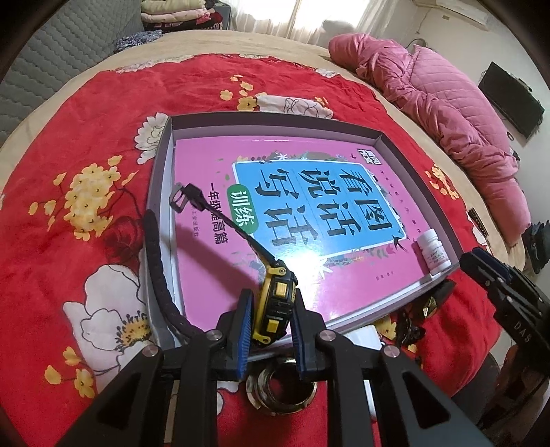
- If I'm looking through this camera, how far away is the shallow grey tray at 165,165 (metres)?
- 0.162 m
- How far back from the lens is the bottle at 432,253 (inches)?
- 6.8 in
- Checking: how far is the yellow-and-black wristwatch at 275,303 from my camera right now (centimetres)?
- 9.6 cm
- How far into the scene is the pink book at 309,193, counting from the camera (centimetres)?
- 19.6 cm
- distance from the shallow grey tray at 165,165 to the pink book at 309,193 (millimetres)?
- 137 mm
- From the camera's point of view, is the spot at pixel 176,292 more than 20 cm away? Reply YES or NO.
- NO
